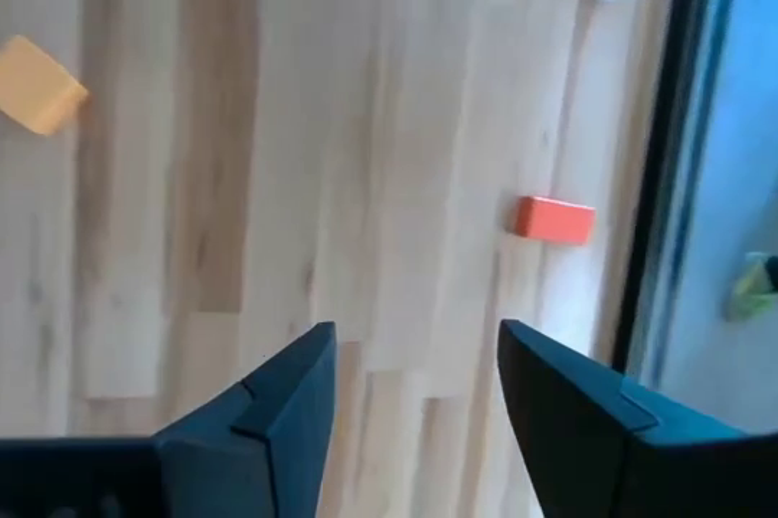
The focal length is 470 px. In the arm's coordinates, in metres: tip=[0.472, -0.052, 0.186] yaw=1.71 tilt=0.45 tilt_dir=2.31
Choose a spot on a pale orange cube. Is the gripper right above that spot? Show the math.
Pale orange cube: pixel (20, 79)
Where the gripper would land: (277, 256)
Gap right in the image ≈ -0.116 m
Gap up in the image ≈ 0.085 m
Image right, in the arm's axes = (cos(yaw), sin(yaw)) = (cos(1.71), sin(1.71)) = (-0.139, 0.990)
Image up, in the arm's axes = (-sin(yaw), cos(yaw)) = (-0.990, -0.139)
Move = gap right · image right + gap up · image up = -0.116 · (-0.139, 0.990) + 0.085 · (-0.990, -0.139) = (-0.068, -0.127) m
Target = tip + move = (0.472, -0.052) + (-0.068, -0.127) = (0.404, -0.179) m
Length of the move = √((-0.068)² + (-0.127)²) = 0.144 m
Lined up (within 0.02 m)? 0.144 ≥ 0.02, so no
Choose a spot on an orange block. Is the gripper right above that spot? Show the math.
Orange block: pixel (556, 222)
Where the gripper would land: (277, 256)
Gap right in the image ≈ 0.206 m
Gap up in the image ≈ 0.020 m
Image right, in the arm's axes = (cos(yaw), sin(yaw)) = (cos(1.71), sin(1.71)) = (-0.139, 0.990)
Image up, in the arm's axes = (-sin(yaw), cos(yaw)) = (-0.990, -0.139)
Move = gap right · image right + gap up · image up = 0.206 · (-0.139, 0.990) + 0.020 · (-0.990, -0.139) = (-0.048, 0.201) m
Target = tip + move = (0.472, -0.052) + (-0.048, 0.201) = (0.424, 0.149) m
Length of the move = √((-0.048)² + 0.201²) = 0.207 m
Lined up (within 0.02 m)? 0.207 ≥ 0.02, so no
